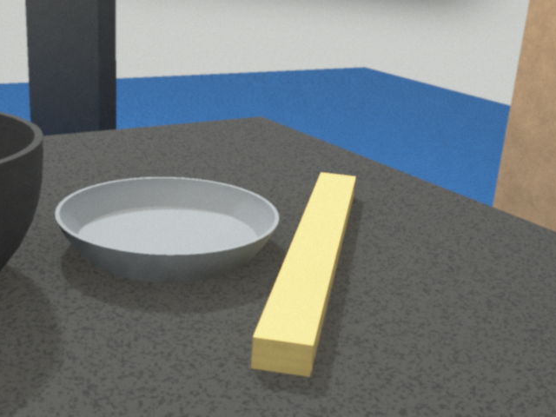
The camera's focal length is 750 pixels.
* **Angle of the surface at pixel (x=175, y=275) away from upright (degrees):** 35°
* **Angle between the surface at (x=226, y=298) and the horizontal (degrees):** 0°
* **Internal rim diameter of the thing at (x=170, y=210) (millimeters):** 92 mm
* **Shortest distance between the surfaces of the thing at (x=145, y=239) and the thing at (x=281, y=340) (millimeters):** 9 mm
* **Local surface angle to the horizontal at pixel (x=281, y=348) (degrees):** 90°
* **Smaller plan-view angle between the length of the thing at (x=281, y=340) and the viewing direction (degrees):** 8°
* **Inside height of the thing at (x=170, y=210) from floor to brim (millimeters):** 12 mm
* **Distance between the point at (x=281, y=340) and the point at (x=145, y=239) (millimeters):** 111 mm
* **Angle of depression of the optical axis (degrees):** 20°
